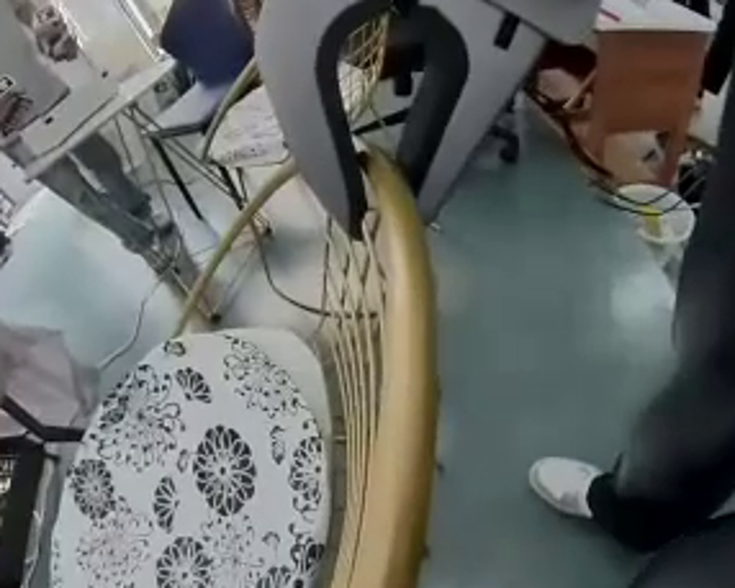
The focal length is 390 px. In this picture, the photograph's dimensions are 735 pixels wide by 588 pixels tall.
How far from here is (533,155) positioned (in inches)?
54.47

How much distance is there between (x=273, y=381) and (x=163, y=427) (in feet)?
0.583

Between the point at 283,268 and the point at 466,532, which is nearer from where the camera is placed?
the point at 466,532

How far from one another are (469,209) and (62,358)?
1.181 meters

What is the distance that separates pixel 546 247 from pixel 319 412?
951 mm

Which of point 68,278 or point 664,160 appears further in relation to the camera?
point 68,278

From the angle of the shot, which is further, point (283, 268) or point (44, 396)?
point (283, 268)

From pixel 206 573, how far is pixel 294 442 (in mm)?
170

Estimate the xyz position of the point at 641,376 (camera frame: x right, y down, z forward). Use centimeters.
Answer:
(64.4, 15.9, 79.6)

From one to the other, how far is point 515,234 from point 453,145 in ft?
3.526

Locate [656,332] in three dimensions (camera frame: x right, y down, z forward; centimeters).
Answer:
(72.3, 5.8, 85.6)

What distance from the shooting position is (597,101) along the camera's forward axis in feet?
3.634

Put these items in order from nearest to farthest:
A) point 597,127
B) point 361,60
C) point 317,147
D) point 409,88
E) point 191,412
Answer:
point 317,147 → point 191,412 → point 361,60 → point 597,127 → point 409,88

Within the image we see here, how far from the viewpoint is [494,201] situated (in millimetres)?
1259

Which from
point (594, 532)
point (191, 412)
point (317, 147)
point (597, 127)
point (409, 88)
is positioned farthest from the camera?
point (409, 88)

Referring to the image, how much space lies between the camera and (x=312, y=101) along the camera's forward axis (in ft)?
0.468

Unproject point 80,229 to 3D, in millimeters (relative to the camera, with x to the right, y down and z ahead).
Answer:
(-1781, -499, 2185)

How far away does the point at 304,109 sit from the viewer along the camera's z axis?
144 mm

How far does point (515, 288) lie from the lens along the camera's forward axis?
3.366ft

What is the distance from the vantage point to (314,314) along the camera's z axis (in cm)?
115.9

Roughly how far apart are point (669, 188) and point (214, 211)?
1.878m

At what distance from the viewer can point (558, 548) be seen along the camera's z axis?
0.609 meters

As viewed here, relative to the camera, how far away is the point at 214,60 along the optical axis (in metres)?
1.434
